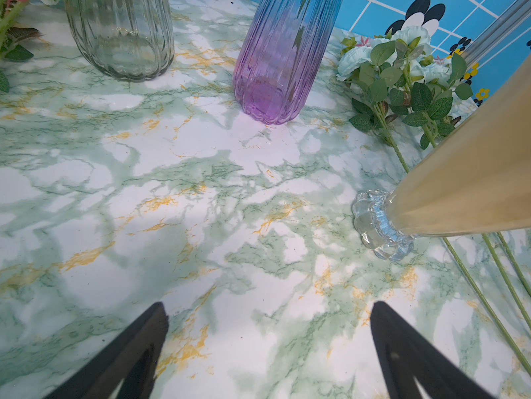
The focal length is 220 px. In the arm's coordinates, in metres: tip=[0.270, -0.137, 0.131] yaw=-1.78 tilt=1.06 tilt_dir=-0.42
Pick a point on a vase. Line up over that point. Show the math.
Vase: pixel (292, 25)
Going straight down, the gripper lands at: (217, 323)
Error right in the picture ≈ 0.033 m
Error up in the picture ≈ 0.254 m
Picture right, in the arm's axes = (cos(yaw), sin(yaw)) = (cos(-1.78), sin(-1.78)) = (-0.208, -0.978)
Picture up, in the arm's axes = (-sin(yaw), cos(yaw)) = (0.978, -0.208)
Move = error right * picture right + error up * picture up = 0.033 * (-0.208, -0.978) + 0.254 * (0.978, -0.208) = (0.242, -0.085) m
Target = tip + move = (0.270, -0.137) + (0.242, -0.085) = (0.512, -0.222) m
Distance to move = sqrt(0.242^2 + (-0.085)^2) = 0.256 m
Lined up to begin with (within 0.02 m)? 0.256 >= 0.02, so no
